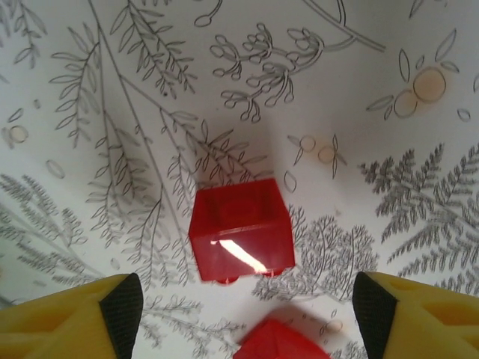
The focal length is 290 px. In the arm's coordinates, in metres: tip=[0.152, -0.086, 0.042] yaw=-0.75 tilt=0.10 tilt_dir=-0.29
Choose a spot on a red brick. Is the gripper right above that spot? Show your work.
Red brick: pixel (241, 230)
Going straight down, the gripper lands at: (247, 283)
Error right in the picture ≈ -0.001 m
Error up in the picture ≈ 0.021 m
Picture right, in the arm's axes = (cos(yaw), sin(yaw)) = (cos(-0.75), sin(-0.75)) = (0.732, -0.682)
Picture up, in the arm's axes = (-sin(yaw), cos(yaw)) = (0.682, 0.732)
Move = error right * picture right + error up * picture up = -0.001 * (0.732, -0.682) + 0.021 * (0.682, 0.732) = (0.014, 0.016) m
Target = tip + move = (0.152, -0.086) + (0.014, 0.016) = (0.166, -0.070) m
Length of the move = sqrt(0.014^2 + 0.016^2) = 0.021 m
Lined up (within 0.02 m)? 0.021 >= 0.02, so no
